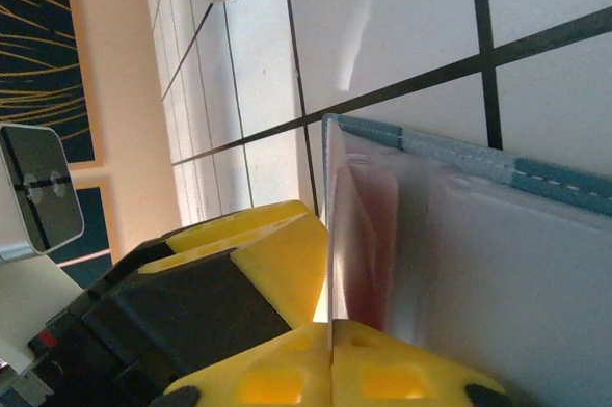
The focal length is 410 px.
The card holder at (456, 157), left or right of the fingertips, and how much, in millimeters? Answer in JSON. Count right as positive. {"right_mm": 31}
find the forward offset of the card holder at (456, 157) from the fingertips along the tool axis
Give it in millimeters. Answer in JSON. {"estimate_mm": 25}
